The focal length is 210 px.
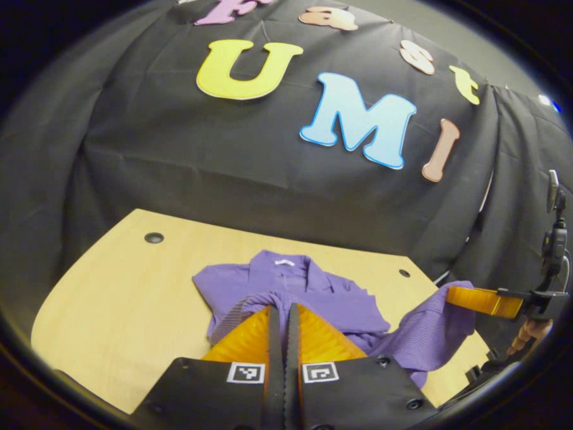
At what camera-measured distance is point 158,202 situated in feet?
2.226

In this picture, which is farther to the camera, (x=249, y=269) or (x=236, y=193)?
(x=236, y=193)

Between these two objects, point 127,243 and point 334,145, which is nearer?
point 127,243

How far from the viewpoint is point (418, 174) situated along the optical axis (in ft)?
2.340

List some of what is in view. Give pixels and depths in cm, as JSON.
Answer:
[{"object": "purple cardigan", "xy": [322, 299], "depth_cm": 43.3}, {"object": "desk", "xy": [130, 292], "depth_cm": 29.9}]

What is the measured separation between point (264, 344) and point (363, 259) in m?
0.738

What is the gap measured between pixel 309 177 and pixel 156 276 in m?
0.563

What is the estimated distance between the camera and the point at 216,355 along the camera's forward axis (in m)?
0.075

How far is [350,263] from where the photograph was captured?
2.239 feet

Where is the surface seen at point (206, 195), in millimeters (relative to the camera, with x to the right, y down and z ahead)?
(-280, -80, 676)

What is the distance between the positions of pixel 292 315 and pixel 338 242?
722 millimetres

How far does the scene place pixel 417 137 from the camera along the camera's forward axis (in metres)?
0.639

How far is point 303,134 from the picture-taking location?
616mm

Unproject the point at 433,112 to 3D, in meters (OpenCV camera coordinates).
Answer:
(0.627, -0.500, 0.595)

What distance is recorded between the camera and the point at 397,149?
0.657 metres

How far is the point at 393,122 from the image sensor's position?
60.8cm

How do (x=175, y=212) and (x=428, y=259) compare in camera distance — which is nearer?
(x=175, y=212)

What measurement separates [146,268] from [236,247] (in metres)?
0.279
